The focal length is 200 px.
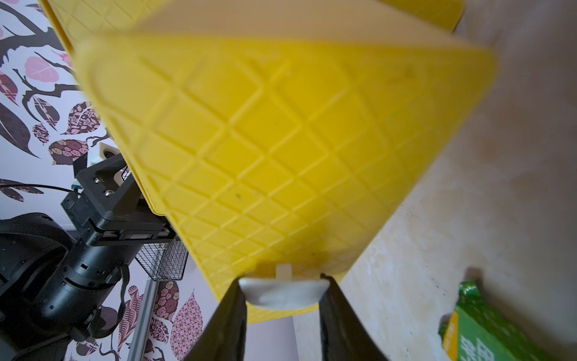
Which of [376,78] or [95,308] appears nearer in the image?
[376,78]

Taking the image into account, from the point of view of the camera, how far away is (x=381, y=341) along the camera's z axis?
20.6cm

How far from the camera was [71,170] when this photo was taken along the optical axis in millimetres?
572

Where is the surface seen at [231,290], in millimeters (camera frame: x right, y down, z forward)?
(-20, 44, 82)

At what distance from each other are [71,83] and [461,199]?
2.169 ft

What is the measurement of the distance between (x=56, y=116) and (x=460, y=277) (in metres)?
0.743

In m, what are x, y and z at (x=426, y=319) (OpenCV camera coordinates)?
(0.110, 0.103, 0.153)

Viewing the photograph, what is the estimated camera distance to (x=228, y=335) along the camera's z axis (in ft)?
0.208

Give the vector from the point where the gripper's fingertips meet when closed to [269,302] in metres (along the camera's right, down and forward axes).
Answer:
(-0.006, 0.001, -0.009)

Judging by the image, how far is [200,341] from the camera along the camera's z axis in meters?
0.062

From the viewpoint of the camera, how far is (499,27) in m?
0.106

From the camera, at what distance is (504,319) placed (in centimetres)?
10.5

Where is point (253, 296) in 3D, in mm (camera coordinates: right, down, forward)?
(-12, 48, 84)

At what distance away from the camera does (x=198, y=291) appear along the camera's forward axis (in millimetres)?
673

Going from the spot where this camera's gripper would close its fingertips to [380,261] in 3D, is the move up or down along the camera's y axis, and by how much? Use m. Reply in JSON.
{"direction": "down", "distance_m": 0.032}

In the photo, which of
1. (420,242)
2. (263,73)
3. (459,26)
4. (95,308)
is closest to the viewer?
(263,73)

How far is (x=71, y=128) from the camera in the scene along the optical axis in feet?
1.613

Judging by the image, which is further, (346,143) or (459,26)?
(459,26)

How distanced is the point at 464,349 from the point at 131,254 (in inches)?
11.56

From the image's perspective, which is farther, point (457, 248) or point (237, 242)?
point (457, 248)

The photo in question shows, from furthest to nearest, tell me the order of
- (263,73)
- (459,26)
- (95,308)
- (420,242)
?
1. (95,308)
2. (420,242)
3. (459,26)
4. (263,73)

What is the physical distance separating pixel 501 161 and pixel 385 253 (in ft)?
0.399

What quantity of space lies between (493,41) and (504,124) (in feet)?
0.140

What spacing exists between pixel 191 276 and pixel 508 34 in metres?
0.836

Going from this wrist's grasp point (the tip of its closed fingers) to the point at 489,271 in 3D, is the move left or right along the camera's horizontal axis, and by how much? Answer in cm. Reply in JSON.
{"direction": "right", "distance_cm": 11.6}

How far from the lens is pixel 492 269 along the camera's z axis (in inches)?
4.40

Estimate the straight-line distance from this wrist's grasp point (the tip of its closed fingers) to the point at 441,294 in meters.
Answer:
0.124
